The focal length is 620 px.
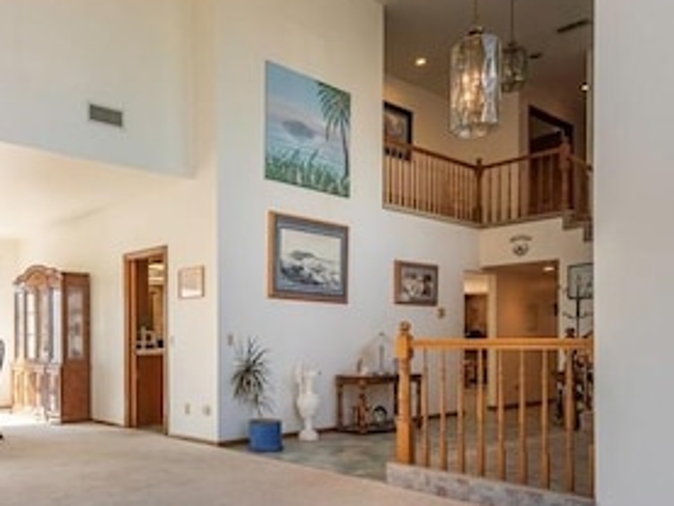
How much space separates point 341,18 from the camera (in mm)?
7749

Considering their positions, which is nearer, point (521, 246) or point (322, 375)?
point (322, 375)

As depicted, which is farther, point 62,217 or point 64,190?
point 62,217

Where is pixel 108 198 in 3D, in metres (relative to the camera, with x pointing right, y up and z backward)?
(-2.67, 0.63, -6.86)

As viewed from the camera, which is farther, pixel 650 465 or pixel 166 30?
pixel 166 30

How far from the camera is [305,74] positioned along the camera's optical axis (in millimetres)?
7160

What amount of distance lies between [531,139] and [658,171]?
8.37 metres

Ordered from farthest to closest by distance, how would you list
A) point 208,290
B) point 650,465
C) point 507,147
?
point 507,147
point 208,290
point 650,465

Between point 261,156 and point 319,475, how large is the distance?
11.0 ft

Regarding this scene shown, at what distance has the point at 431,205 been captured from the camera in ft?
30.4

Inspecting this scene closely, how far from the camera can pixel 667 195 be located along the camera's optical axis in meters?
3.87

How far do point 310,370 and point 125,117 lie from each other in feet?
10.5

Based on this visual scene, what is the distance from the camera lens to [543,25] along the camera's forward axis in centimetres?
945

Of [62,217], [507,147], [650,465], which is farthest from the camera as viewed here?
[507,147]

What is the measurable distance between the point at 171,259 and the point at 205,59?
2008 mm

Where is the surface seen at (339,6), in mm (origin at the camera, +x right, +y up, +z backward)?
(-106, 2781, -7734)

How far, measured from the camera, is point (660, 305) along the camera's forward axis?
149 inches

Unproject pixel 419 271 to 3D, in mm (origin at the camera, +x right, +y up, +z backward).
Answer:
(932, -289, -8451)

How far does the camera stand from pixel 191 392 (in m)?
6.08

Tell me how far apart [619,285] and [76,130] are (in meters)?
4.25

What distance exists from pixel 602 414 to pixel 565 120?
9537 millimetres

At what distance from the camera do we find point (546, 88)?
11780 mm

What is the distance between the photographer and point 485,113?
499 cm
